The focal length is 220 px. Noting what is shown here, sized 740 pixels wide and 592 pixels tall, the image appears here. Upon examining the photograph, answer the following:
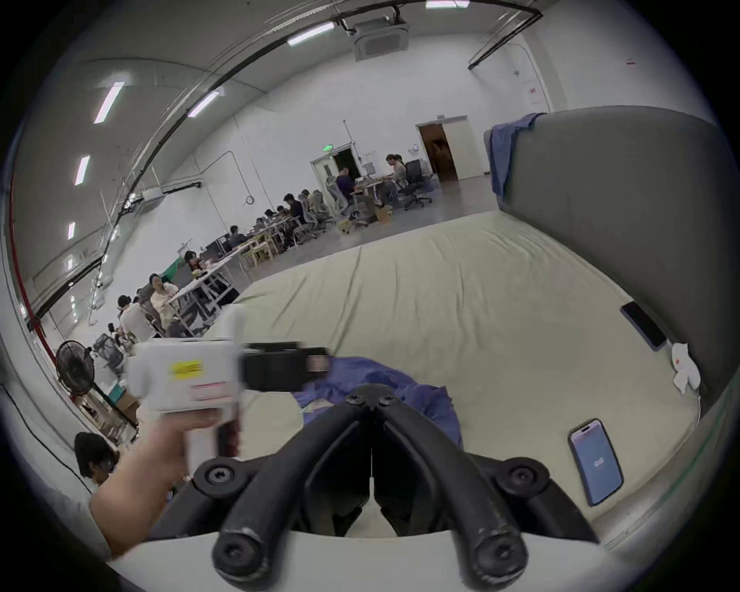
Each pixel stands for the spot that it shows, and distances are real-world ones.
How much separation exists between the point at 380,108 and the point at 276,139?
11.551ft

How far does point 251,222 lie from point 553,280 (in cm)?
891.2

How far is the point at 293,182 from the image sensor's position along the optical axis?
650.1 cm

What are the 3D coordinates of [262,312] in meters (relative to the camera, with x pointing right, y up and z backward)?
(-0.562, -0.086, -1.059)

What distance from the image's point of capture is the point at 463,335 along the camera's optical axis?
1.674 feet

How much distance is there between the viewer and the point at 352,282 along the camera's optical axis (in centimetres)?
98.0

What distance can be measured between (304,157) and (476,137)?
556.7 cm

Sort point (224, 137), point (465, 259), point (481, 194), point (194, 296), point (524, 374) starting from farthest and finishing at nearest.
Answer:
1. point (224, 137)
2. point (481, 194)
3. point (194, 296)
4. point (465, 259)
5. point (524, 374)

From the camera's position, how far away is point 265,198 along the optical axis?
680.1 cm

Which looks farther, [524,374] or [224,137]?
[224,137]

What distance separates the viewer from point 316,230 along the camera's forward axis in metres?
5.16

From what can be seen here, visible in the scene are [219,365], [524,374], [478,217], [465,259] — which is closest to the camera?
[219,365]

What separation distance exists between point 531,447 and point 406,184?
16.167 feet

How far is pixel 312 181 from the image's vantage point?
21.176ft

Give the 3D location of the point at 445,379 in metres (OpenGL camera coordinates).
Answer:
(0.162, -0.176, -0.429)

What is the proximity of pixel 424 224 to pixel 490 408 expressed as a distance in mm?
3200

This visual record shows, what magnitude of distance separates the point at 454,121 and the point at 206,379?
7.79 meters

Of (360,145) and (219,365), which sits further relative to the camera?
(360,145)

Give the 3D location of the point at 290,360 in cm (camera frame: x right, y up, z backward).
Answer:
(-8.6, -6.9, -22.1)

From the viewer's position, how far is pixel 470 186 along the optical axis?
485.3 centimetres

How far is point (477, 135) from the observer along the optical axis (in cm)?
511.5

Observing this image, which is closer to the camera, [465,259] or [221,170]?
[465,259]

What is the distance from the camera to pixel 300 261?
3.81 metres
